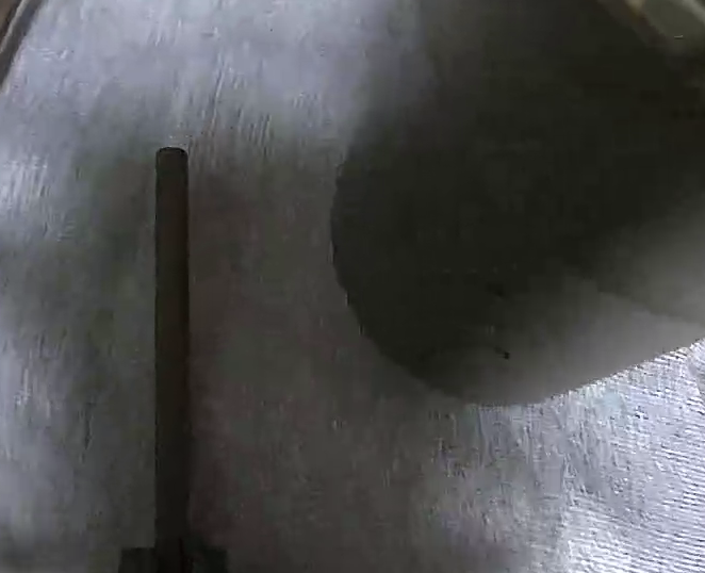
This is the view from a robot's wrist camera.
Guess how far point column 7, row 398 is from the lens.
about 0.110 m
Guess how far point column 199, row 522 is from the lens.
about 0.111 m
Guess how far point column 138, row 81 is from the lens.
about 0.141 m
Guess how far point column 576, row 569 is from the lens.
about 0.126 m
Guess how far point column 333, row 55 is from the lens.
about 0.155 m
